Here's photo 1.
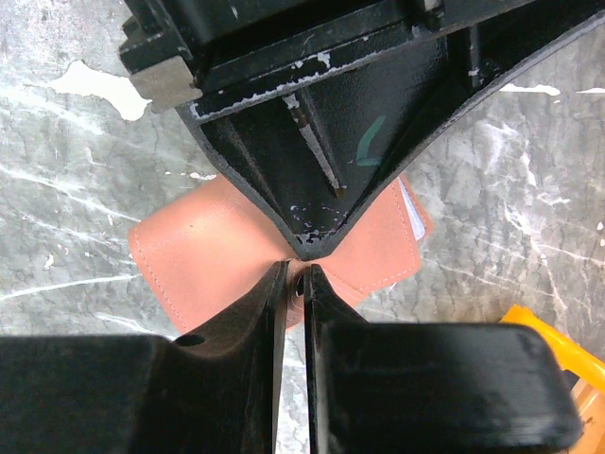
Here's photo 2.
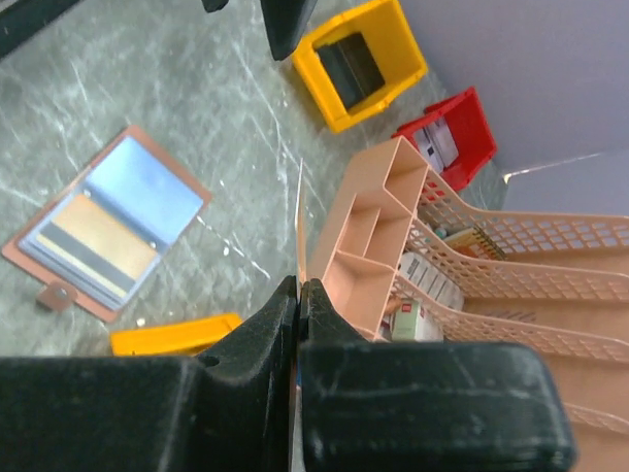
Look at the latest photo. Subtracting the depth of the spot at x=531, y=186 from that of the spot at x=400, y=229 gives -31.7 cm.
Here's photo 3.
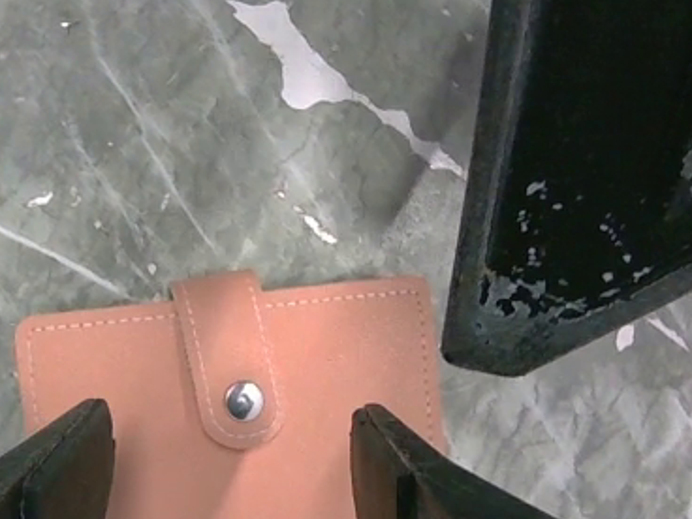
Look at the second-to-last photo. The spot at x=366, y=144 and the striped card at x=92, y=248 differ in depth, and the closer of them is the striped card at x=92, y=248.
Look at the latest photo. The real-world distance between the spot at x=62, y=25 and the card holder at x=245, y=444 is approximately 11.4 cm.
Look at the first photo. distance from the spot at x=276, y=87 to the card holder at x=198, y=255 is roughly 8.9 cm
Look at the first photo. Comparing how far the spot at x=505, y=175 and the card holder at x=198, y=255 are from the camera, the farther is the spot at x=505, y=175.
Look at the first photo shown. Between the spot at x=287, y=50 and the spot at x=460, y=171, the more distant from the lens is the spot at x=460, y=171.
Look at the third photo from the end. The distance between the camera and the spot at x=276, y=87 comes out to 7.0 cm.
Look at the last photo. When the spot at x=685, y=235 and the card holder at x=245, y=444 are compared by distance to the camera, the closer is the spot at x=685, y=235.
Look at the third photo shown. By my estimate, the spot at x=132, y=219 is 19.0 cm from the camera.
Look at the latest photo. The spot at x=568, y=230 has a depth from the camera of 12.7 cm.
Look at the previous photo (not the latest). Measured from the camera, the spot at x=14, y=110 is 33.8 cm away.
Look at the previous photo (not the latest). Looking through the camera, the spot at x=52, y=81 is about 35.7 cm away.
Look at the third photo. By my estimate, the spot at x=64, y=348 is 16.8 cm from the camera.
